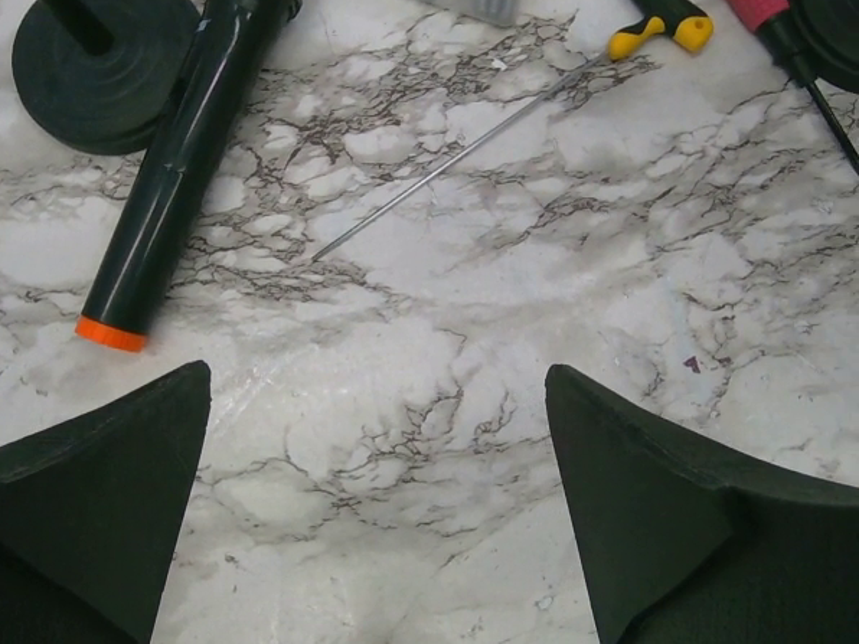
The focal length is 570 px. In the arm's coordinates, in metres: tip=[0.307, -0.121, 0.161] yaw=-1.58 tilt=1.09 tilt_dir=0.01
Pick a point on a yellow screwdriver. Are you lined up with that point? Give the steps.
Yellow screwdriver: at (672, 16)
Where the gripper would land if lowered vertically: (396, 402)
Offset right in the image ≈ 0.154 m
Offset up in the image ≈ 0.209 m
Image right, in the arm's axes = (cos(yaw), sin(yaw)) = (cos(-1.58), sin(-1.58)) = (-0.009, -1.000)
Image up, in the arm's axes = (-sin(yaw), cos(yaw)) = (1.000, -0.009)
Move = offset right · image right + offset up · image up = 0.154 · (-0.009, -1.000) + 0.209 · (1.000, -0.009) = (0.208, -0.156) m
Goal = tip + move = (0.307, -0.121) + (0.208, -0.156) = (0.515, -0.277) m
Length of the move = √(0.208² + (-0.156)²) = 0.260 m
Lined up (within 0.02 m)? 0.260 ≥ 0.02, so no
